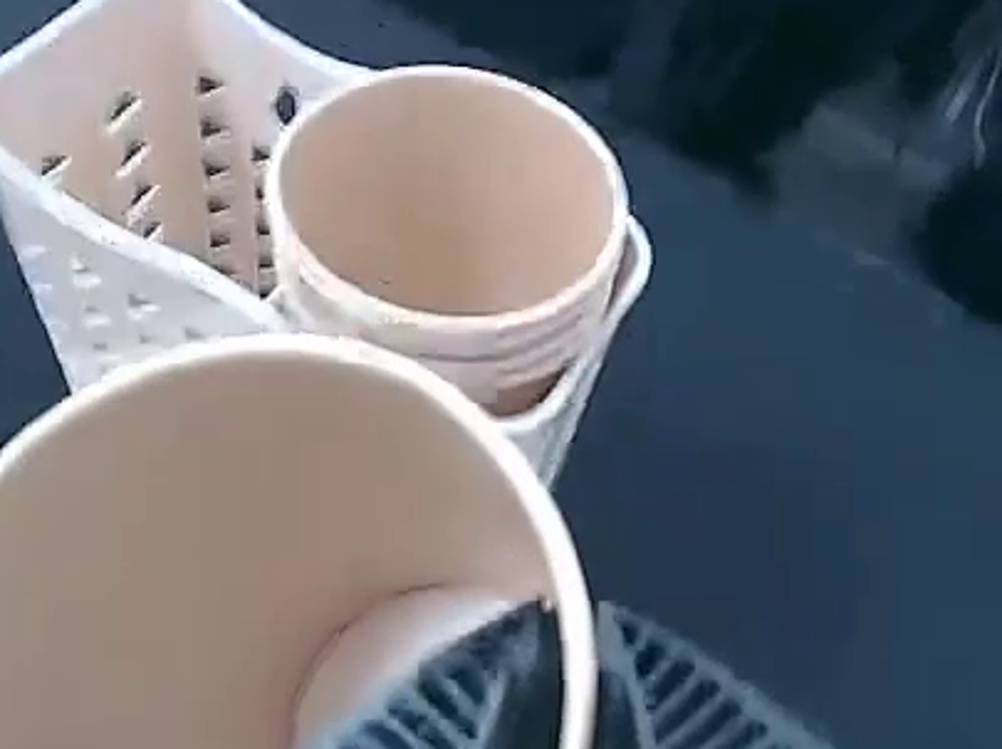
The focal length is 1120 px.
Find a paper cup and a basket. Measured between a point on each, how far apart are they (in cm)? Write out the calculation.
Paper cup: at (444, 203), depth ≈ 28.6 cm
Basket: at (119, 134), depth ≈ 29.7 cm
Difference across the image ≈ 8.9 cm
Depth difference = 29.7 − 28.6 = 1.1 cm
Distance = √(difference across the image² + depth difference²) = √(8.9² + 1.1²) = 9.0 cm
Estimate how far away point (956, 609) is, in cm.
42.5
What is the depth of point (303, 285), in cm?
24.0
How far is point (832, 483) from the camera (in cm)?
44.1
